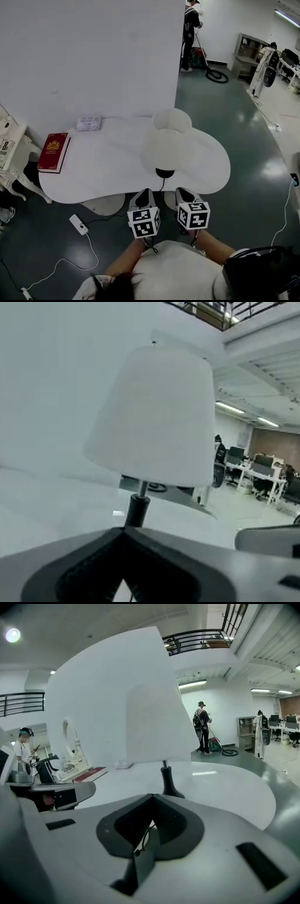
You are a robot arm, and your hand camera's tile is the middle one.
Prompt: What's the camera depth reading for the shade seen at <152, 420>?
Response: 0.21m

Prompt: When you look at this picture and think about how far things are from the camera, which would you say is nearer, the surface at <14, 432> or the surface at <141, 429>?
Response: the surface at <141, 429>

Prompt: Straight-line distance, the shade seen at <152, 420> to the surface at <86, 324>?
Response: 0.62m

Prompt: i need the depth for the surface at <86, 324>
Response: 0.55m

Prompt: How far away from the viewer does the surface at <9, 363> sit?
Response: 0.47m

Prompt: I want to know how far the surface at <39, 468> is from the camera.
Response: 0.60m

